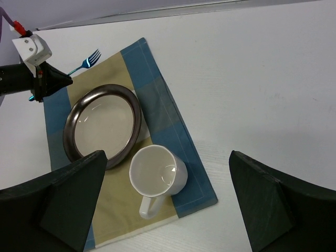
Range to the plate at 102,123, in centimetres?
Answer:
The plate at 102,123 appears at a camera distance of 52.1 cm.
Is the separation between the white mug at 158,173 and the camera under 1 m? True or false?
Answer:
true
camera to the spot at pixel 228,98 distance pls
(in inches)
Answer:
The spot at pixel 228,98 appears at a camera distance of 17.5 in.
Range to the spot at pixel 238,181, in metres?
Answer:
Looking through the camera, the spot at pixel 238,181 is about 0.129 m away.
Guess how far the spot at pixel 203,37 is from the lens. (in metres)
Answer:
The distance from the camera to the spot at pixel 203,37 is 0.518 m.
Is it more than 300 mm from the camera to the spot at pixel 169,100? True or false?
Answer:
true
